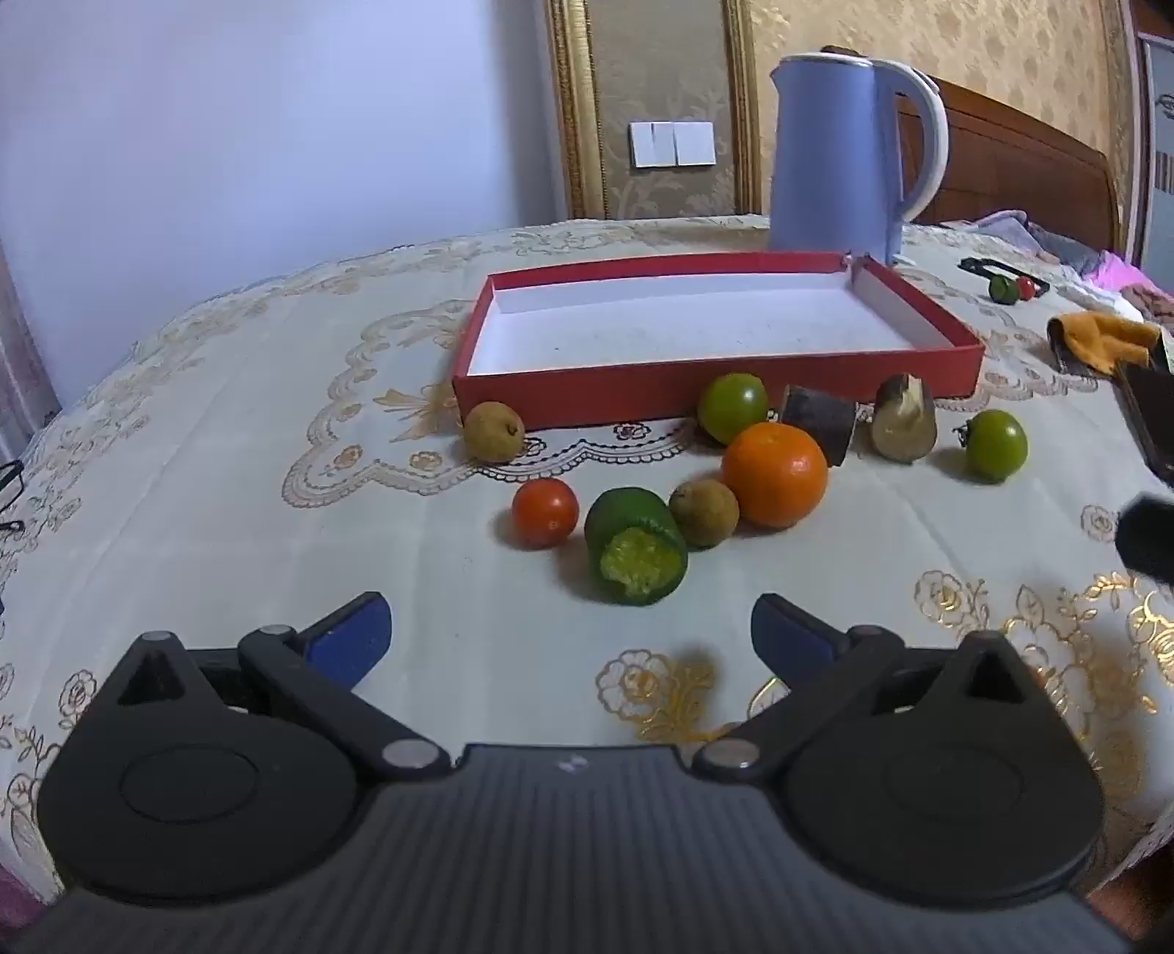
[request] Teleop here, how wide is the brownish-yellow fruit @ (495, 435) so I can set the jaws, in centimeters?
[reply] 3.0 centimeters
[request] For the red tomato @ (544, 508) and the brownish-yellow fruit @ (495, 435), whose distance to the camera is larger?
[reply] The brownish-yellow fruit
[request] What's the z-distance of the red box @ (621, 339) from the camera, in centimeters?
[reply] 36.6 centimeters
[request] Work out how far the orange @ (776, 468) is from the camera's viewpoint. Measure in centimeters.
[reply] 19.7 centimeters
